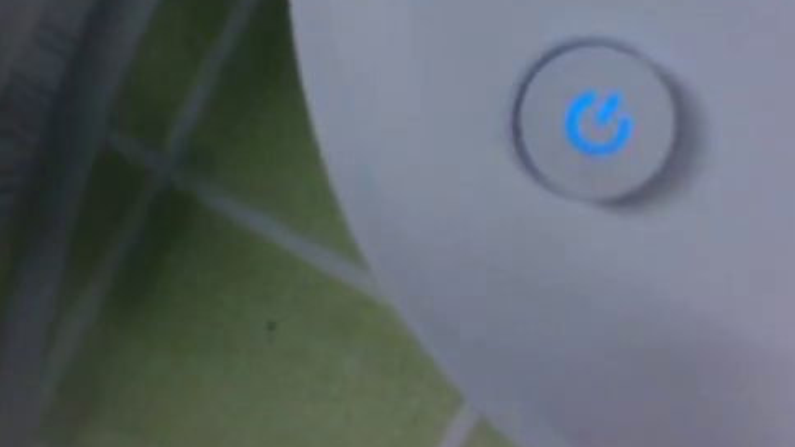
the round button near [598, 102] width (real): 15 mm
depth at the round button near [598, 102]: 144 mm
